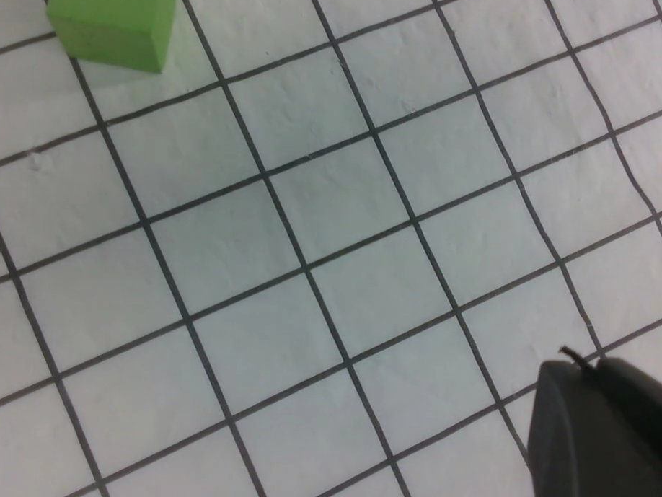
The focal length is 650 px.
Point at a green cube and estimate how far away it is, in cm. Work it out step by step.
Pixel: (112, 21)
Edge pixels: (51, 25), (172, 25)
Size in the image = 172 - 51 = 121 px
True size ~ 4.1 cm
Depth = focal length * true size / size in the image = 650 * 4.1 / 121 = 22.0 cm
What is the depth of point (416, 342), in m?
0.24
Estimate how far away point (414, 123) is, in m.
0.26
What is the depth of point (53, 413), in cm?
22.2
